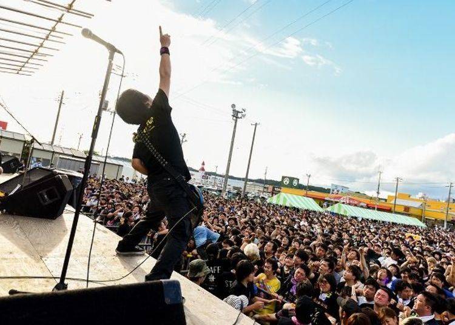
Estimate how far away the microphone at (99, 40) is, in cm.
233.2
